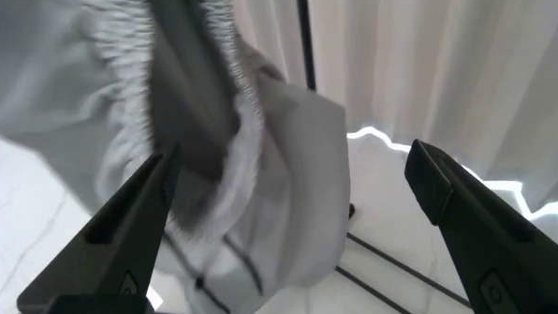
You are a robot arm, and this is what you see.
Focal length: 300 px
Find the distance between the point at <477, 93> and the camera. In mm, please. 1128 mm
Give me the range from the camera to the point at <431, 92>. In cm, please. 124.6 cm
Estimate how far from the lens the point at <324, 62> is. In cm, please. 148.9 cm
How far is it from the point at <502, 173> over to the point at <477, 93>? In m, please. 0.392 m
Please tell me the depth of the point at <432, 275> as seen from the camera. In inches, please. 43.4 in
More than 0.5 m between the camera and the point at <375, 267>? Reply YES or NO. YES
